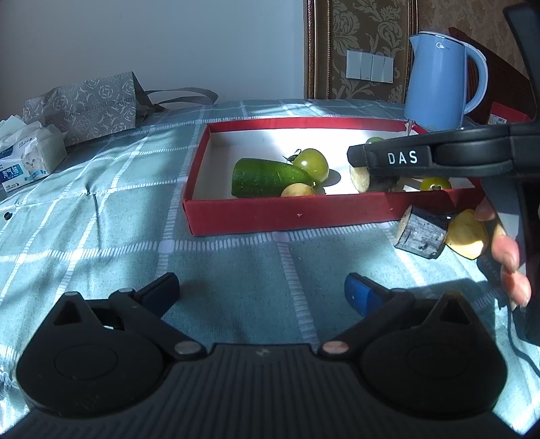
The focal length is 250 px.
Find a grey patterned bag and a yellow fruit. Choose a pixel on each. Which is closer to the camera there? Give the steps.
Grey patterned bag: at (92, 108), depth ≈ 38.5 cm
Yellow fruit: at (297, 189), depth ≈ 18.9 cm
Comparison: 18.9 < 38.5
Answer: yellow fruit
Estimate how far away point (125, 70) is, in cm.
57.6
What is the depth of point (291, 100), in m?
0.58
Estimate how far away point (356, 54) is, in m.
0.60
